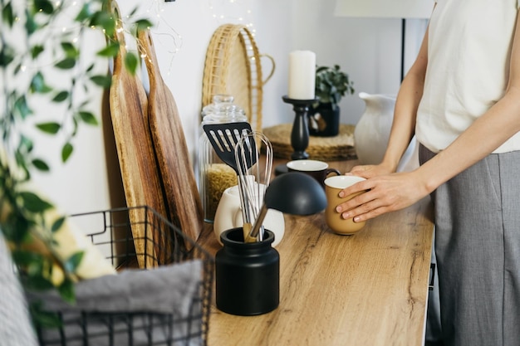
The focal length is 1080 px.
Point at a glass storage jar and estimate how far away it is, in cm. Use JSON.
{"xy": [209, 157], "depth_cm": 222.1}
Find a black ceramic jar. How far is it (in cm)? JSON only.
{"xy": [247, 275], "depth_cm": 175.5}
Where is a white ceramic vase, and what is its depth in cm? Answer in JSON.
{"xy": [377, 130], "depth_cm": 259.8}
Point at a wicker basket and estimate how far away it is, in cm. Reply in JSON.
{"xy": [236, 70], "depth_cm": 259.5}
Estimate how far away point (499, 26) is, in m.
2.143
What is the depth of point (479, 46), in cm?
217.3
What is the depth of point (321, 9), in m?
3.333
